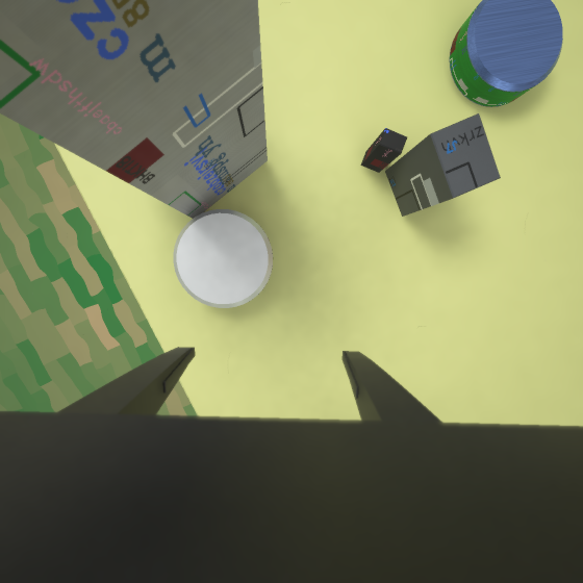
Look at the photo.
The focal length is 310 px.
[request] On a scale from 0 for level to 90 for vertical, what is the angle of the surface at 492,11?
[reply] 0°
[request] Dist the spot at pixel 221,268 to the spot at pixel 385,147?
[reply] 165mm
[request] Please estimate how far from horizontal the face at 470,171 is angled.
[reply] 0°
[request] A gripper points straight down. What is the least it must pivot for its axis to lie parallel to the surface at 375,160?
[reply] 0°
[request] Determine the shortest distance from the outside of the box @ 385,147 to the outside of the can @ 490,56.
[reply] 93mm
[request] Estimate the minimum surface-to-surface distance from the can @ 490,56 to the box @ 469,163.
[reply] 67mm
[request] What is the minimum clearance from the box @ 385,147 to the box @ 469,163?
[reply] 5mm
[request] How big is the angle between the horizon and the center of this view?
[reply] 84°
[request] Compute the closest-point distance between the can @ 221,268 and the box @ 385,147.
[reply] 112mm
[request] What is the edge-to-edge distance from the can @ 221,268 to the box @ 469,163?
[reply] 129mm
